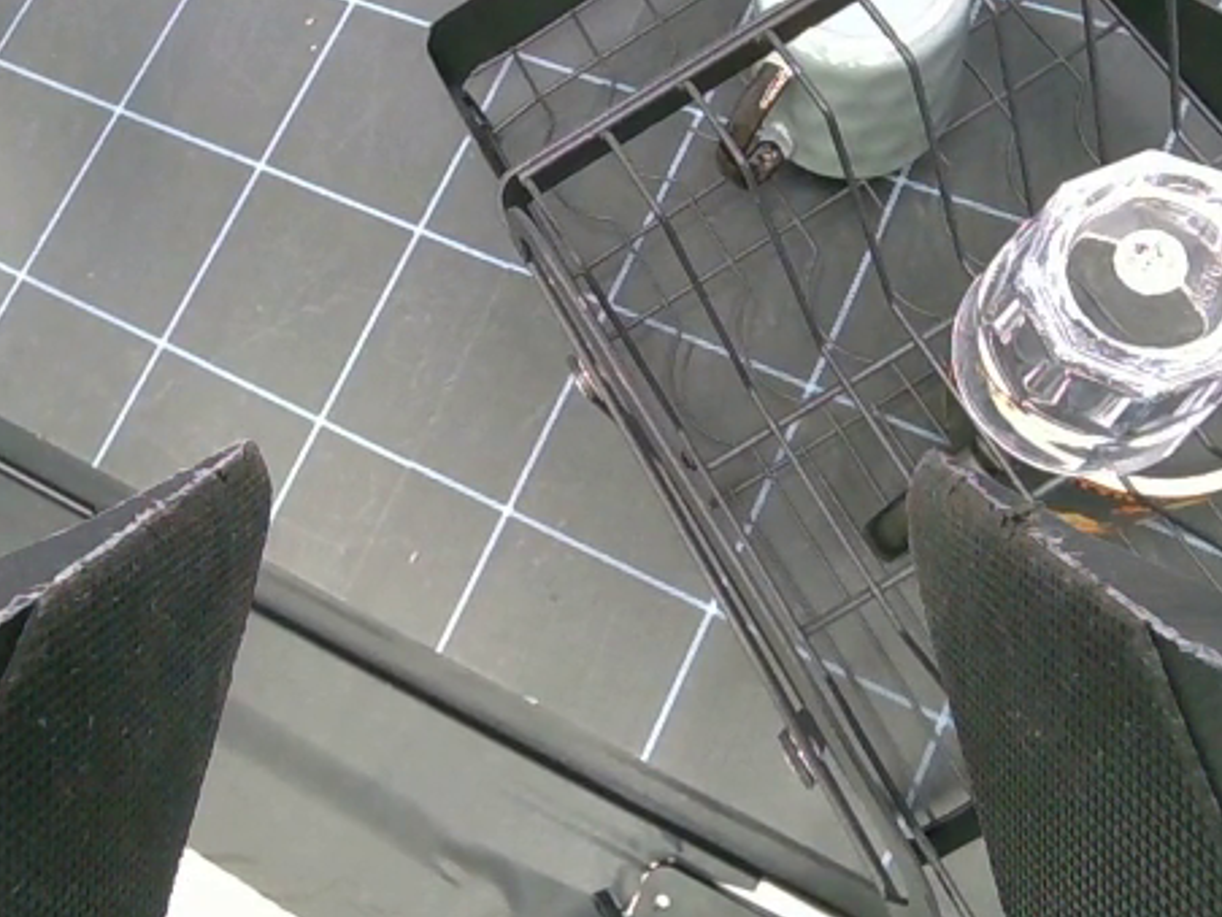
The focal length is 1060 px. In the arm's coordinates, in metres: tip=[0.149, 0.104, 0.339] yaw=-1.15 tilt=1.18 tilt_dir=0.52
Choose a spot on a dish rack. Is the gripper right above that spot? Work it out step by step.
Dish rack: pixel (752, 309)
Where the gripper would land: (684, 540)
Gap right in the image ~ 0.000 m
Gap up in the image ~ 0.130 m
Image right, in the arm's axes = (cos(yaw), sin(yaw)) = (cos(-1.15), sin(-1.15)) = (0.408, -0.913)
Image up, in the arm's axes = (-sin(yaw), cos(yaw)) = (0.913, 0.408)
Move = gap right * image right + gap up * image up = 0.000 * (0.408, -0.913) + 0.130 * (0.913, 0.408) = (0.119, 0.053) m
New position = tip + move = (0.149, 0.104) + (0.119, 0.053) = (0.268, 0.157) m
Length of the move = sqrt(0.119**2 + 0.053**2) = 0.130 m
Lined up (within 0.02 m)? 0.130 >= 0.02, so no
